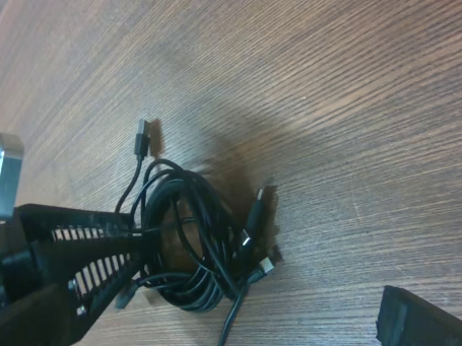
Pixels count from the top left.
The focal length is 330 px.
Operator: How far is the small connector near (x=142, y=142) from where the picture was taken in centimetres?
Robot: Seen from the camera, the small connector near (x=142, y=142) lies at a depth of 26.6 cm.
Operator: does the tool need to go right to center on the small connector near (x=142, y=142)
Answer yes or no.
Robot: no
